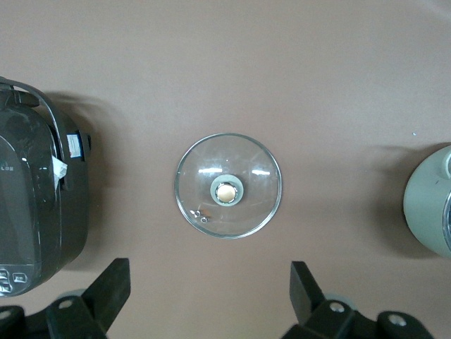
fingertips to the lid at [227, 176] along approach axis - 42.3 centimetres
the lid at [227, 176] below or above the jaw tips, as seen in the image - above
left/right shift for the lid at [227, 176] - 1.0 centimetres to the right
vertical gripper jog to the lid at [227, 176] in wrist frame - 1.6 centimetres up
